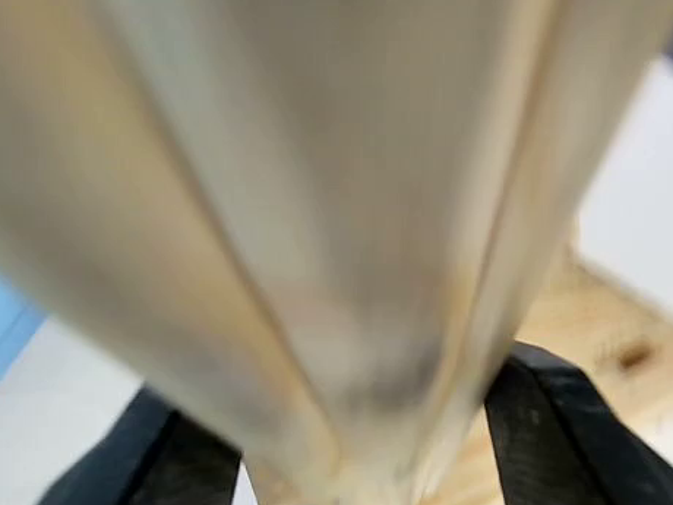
the spot at (75, 106) z distance from camera (centimeters) = 7.7
the spot at (205, 457) depth value (centimeters) = 6.8
the spot at (561, 376) depth (from camera) (centimeters) = 6.5
the spot at (511, 492) depth estimate (centimeters) = 6.5
viewer distance to the spot at (237, 460) (centimeters) = 6.8
the spot at (224, 469) z distance from camera (centimeters) = 6.8
the spot at (205, 428) depth (from camera) (centimeters) = 6.8
